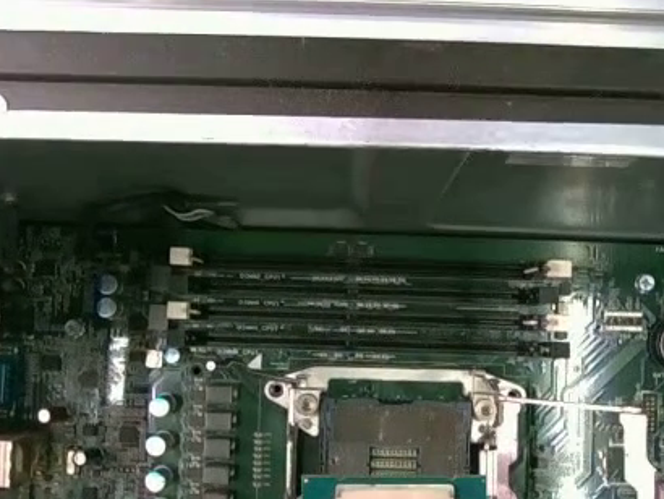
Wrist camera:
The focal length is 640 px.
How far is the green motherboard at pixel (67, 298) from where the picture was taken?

25.9 cm

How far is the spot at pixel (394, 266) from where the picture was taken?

25.4 cm

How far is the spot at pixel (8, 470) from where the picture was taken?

22.3 cm

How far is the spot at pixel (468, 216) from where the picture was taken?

22.7 cm

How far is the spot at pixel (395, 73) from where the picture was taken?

11.1 cm

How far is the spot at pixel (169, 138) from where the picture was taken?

11.2 cm

